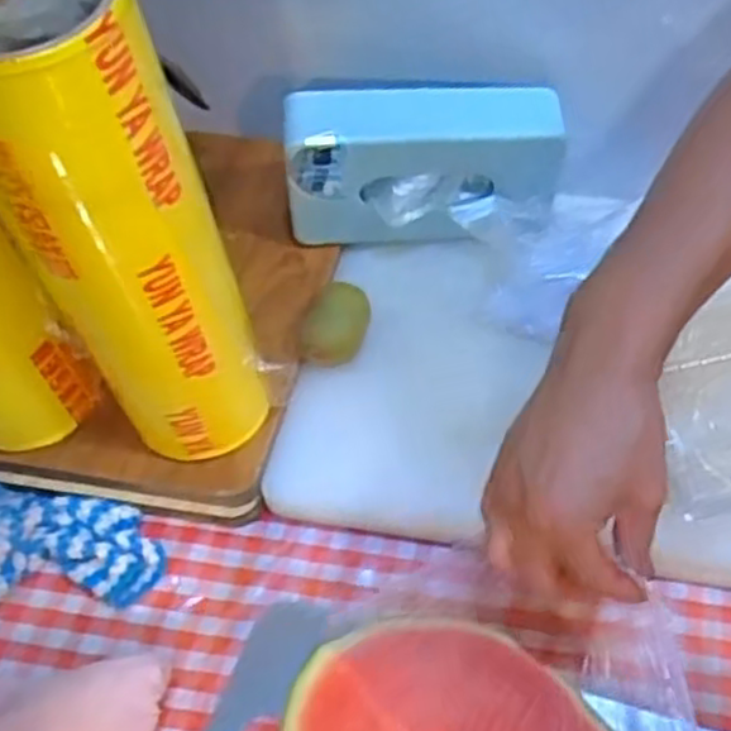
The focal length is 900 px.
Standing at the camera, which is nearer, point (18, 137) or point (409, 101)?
point (18, 137)

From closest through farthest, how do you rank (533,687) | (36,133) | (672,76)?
(36,133) → (533,687) → (672,76)

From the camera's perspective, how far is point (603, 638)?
1.820 ft

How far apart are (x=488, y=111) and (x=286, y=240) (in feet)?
0.633

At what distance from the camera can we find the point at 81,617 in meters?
0.609

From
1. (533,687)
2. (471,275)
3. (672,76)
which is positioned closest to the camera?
(533,687)

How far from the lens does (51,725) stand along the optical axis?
0.545 m

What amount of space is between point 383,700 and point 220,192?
18.77 inches

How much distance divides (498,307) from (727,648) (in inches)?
10.85

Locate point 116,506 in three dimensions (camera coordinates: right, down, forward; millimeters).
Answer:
(-157, 90, 624)

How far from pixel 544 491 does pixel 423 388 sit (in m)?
0.248

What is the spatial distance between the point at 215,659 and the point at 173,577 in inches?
2.52

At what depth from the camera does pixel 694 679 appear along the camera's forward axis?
0.534 metres

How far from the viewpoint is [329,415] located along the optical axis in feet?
2.130

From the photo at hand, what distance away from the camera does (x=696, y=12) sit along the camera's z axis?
57.2cm

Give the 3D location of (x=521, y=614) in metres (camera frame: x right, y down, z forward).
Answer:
(0.101, 0.156, 0.568)

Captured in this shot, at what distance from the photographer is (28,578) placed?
2.047 ft

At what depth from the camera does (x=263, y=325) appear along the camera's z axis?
26.12 inches

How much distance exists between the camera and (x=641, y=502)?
1.354 feet

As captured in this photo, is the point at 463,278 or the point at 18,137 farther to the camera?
the point at 463,278

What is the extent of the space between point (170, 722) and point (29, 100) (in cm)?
37.0

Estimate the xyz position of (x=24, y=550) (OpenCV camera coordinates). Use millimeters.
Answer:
(-210, 115, 617)
